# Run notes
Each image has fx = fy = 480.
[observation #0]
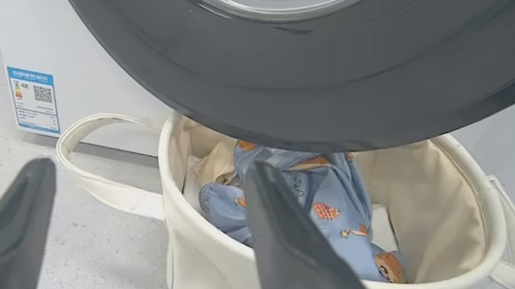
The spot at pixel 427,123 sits 359 mm from the camera.
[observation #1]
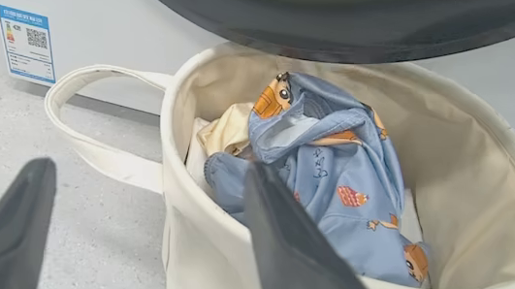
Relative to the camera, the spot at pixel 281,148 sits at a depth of 418 mm.
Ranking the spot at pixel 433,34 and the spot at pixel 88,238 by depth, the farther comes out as the spot at pixel 88,238.
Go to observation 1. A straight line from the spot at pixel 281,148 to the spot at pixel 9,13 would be 377 mm long.
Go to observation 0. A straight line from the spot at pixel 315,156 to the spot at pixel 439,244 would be 145 mm long.
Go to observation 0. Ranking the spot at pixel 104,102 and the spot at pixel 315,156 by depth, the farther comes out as the spot at pixel 104,102.
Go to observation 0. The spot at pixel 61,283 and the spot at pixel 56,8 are 335 mm apart.
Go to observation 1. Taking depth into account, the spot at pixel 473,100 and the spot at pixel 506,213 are 104 mm apart.
